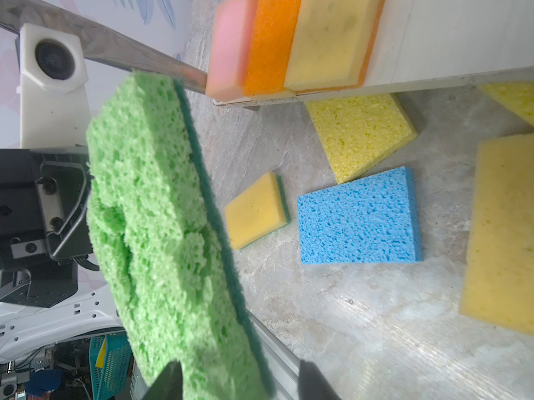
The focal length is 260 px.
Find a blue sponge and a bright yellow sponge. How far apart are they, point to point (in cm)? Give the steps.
Blue sponge: at (358, 217), depth ≈ 25.9 cm
Bright yellow sponge: at (363, 127), depth ≈ 25.9 cm
Offset in the image plane ≈ 8.3 cm
Depth offset = 25.9 − 25.9 = 0.0 cm
Straight-line distance = √(offset in the image plane² + depth offset²) = √(8.3² + 0.0²) = 8.3 cm
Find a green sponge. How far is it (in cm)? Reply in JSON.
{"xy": [153, 216], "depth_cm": 9.5}
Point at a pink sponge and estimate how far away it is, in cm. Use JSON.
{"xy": [234, 14], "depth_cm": 30.2}
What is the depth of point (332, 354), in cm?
29.5
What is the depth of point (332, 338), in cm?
29.6
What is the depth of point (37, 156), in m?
0.163
